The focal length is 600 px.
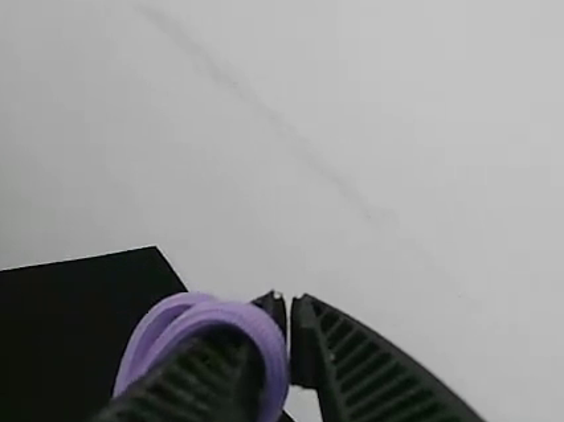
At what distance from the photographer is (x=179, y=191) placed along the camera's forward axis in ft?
2.267

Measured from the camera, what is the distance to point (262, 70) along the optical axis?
59.5 centimetres

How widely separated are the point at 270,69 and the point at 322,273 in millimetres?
205

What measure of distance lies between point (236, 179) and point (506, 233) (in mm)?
288

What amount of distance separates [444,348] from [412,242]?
9.0cm

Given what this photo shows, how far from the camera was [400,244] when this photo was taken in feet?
1.644

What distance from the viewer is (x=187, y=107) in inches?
26.51

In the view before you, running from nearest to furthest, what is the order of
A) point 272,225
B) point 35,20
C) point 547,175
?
point 547,175, point 272,225, point 35,20

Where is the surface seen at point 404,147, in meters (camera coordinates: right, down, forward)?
(0.102, -0.053, 0.494)

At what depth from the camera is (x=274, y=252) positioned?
0.593 m

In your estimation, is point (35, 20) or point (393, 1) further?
point (35, 20)

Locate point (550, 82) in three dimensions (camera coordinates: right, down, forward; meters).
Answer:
(0.191, -0.092, 0.413)

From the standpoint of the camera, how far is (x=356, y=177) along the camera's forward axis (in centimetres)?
52.6

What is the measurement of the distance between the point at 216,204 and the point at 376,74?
23.4cm

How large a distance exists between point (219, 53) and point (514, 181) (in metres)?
0.342

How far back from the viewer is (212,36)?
2.100 ft

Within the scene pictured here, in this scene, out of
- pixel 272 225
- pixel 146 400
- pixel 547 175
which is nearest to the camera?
pixel 146 400

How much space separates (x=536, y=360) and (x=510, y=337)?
24 millimetres

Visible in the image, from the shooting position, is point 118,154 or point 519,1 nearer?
point 519,1

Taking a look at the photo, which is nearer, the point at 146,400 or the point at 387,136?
the point at 146,400

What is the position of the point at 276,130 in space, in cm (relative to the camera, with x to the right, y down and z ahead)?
(-0.6, -7.9, 58.7)

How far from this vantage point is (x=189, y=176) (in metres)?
0.679

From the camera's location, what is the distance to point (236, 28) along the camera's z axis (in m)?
0.615
